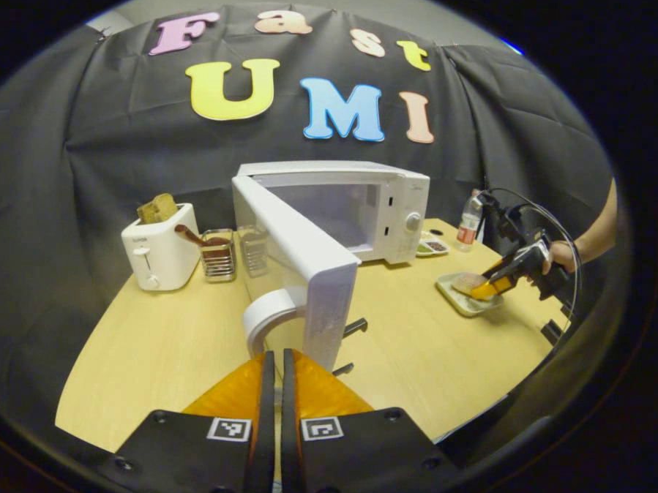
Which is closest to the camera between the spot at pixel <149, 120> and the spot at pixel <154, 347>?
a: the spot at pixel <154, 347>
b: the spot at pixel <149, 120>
a: the spot at pixel <154, 347>

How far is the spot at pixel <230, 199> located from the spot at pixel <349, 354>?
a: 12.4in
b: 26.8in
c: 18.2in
b: 26.8in

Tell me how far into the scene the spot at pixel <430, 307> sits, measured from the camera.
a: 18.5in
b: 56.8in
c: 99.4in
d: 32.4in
a: 18.5in

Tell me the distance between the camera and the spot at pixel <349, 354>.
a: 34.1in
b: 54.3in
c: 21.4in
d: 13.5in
d: 13.5in

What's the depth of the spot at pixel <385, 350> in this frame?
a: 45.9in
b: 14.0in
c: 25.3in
b: 14.0in

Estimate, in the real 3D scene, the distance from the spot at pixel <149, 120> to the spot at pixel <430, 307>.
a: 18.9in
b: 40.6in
b: 40.6in

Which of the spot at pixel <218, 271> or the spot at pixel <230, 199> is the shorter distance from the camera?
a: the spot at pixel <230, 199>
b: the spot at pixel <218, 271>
b: the spot at pixel <218, 271>

